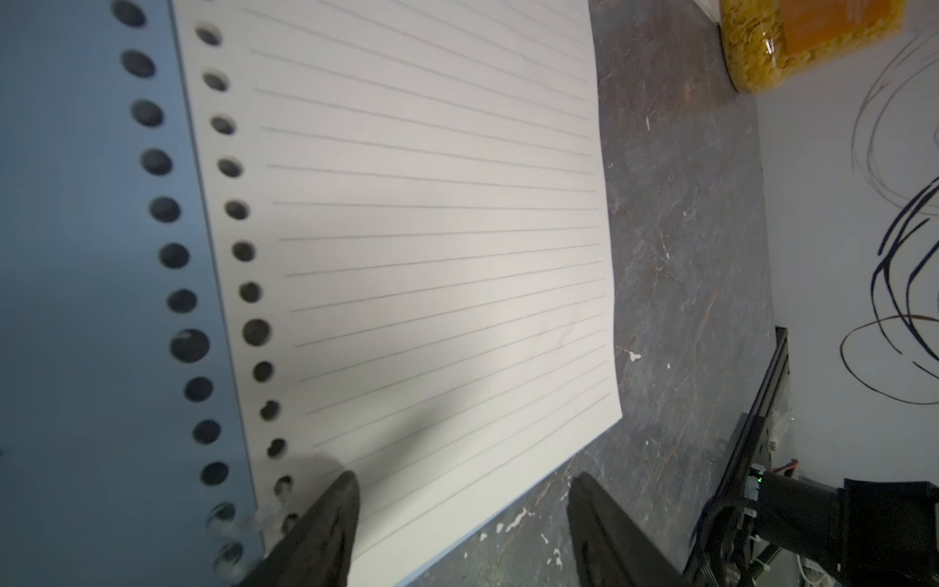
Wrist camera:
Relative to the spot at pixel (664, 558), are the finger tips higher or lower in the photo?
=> Higher.
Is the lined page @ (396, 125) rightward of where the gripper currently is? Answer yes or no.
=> no
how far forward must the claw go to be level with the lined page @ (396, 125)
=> Roughly 0.059 metres.
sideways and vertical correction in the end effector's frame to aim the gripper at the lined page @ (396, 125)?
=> Left 0.023 metres and up 0.086 metres.
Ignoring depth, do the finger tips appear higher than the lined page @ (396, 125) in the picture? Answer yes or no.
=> No.
